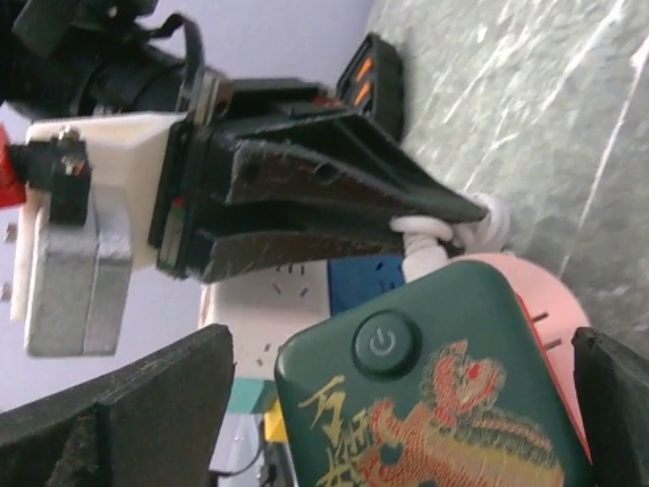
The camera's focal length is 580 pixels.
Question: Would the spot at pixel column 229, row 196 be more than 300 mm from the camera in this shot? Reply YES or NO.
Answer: NO

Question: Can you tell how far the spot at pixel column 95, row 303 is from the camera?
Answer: 172 mm

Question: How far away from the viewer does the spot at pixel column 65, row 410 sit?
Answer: 94 mm

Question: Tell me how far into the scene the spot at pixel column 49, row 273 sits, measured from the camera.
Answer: 162 mm

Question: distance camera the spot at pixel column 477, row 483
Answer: 112 mm

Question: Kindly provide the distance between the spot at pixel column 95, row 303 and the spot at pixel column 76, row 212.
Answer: 26 mm

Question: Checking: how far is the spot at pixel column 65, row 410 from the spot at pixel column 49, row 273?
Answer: 77 mm

